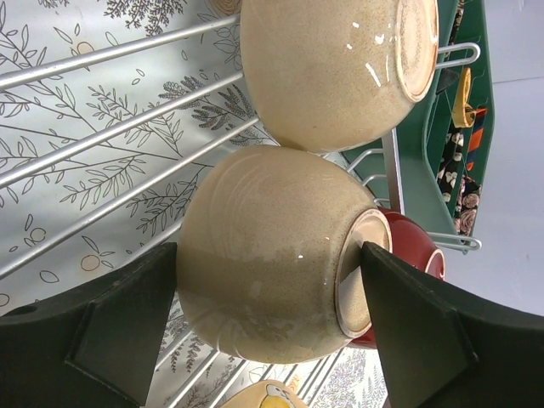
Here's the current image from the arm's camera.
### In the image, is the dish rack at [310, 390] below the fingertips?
Yep.

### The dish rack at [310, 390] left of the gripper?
nope

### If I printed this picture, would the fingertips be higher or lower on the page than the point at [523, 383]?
The fingertips are higher in the picture.

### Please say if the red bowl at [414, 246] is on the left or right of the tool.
Hmm, right.

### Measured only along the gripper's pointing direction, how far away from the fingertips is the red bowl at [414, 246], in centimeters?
About 4.0 cm, forward only.

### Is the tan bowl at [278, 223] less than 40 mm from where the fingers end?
yep

